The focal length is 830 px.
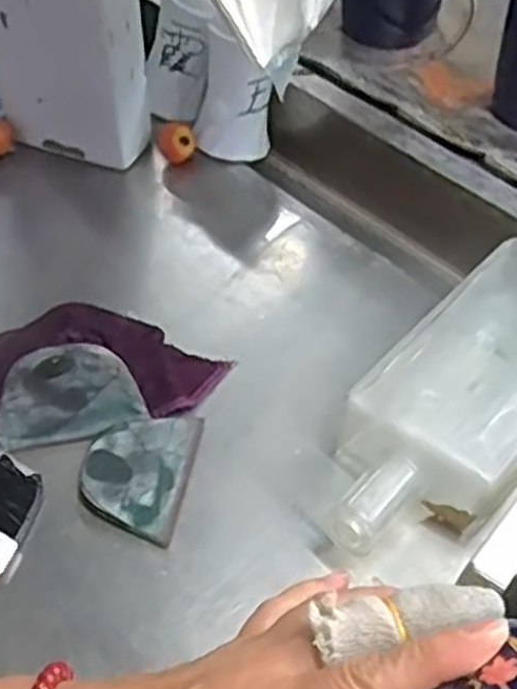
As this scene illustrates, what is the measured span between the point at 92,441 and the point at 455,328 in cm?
20.8

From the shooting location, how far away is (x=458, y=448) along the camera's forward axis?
420 millimetres

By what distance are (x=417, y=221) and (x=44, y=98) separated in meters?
0.283

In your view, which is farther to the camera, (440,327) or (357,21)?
(357,21)

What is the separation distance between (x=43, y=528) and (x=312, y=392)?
177mm

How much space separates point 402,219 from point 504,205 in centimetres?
8.0

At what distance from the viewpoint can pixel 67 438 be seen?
1.528 feet

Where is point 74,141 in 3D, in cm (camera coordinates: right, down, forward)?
(-13.9, -14.7, 64.2)

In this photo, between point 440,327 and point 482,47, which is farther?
point 482,47

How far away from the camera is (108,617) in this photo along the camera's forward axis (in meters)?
0.397

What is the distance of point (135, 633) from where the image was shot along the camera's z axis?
0.392 m

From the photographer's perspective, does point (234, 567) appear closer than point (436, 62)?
Yes

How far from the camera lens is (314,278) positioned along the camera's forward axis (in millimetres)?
568

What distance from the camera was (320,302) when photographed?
553 mm

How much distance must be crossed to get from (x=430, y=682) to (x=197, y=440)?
0.243m

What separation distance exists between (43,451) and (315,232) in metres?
0.255

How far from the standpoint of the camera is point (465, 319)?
1.537 ft

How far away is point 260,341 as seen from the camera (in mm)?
527

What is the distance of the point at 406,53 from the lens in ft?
2.291

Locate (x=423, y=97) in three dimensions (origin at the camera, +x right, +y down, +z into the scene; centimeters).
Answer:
(11.7, -17.2, 64.3)

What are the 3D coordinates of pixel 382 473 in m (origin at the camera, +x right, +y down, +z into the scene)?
(0.062, 0.066, 0.415)

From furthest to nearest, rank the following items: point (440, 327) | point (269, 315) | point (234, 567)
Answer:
1. point (269, 315)
2. point (440, 327)
3. point (234, 567)

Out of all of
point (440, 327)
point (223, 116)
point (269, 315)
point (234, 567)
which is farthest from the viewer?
point (223, 116)
